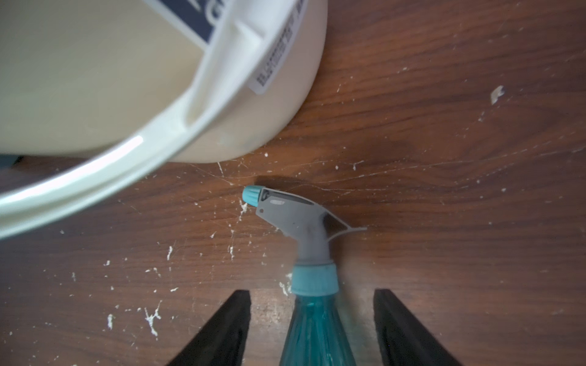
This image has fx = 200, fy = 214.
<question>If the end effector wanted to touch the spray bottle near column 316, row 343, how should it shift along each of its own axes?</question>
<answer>0.8 centimetres right, then 4.8 centimetres down, then 0.8 centimetres forward</answer>
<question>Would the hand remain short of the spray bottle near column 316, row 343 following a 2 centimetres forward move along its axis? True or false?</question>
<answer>False</answer>
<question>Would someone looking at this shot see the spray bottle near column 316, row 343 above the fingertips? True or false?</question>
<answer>False</answer>
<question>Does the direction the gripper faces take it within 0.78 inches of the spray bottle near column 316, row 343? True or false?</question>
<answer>False</answer>
